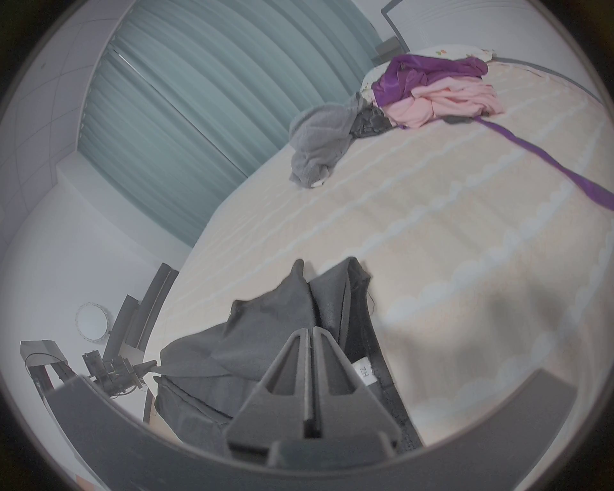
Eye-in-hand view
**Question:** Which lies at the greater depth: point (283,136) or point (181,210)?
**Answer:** point (181,210)

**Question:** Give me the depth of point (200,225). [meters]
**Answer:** 2.01 metres

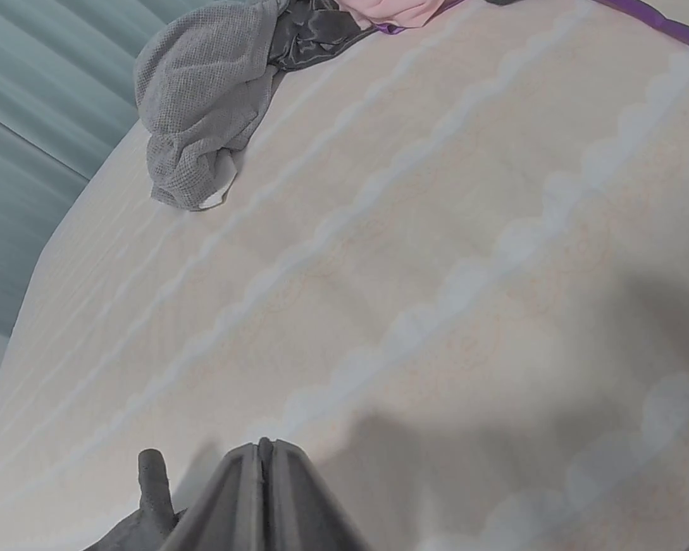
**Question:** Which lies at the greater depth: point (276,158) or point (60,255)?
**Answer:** point (60,255)

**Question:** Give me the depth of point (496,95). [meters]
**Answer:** 0.16 metres

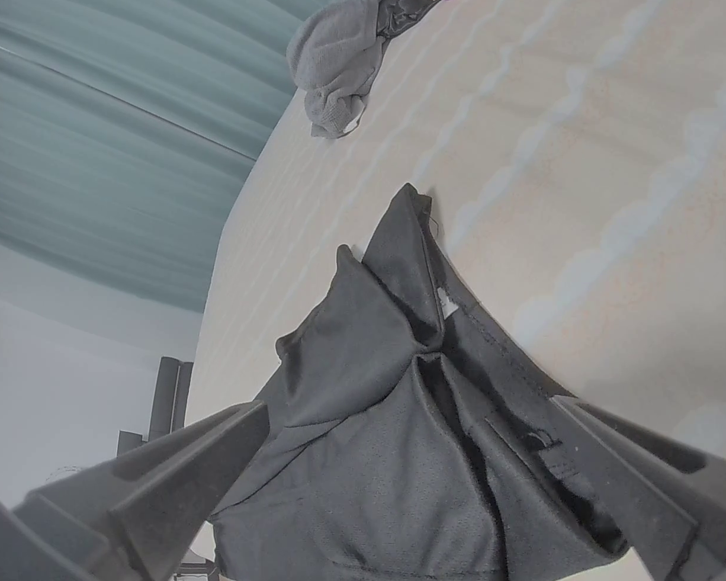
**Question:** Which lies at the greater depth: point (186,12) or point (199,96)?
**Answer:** point (199,96)

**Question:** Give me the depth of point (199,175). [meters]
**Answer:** 1.65 metres

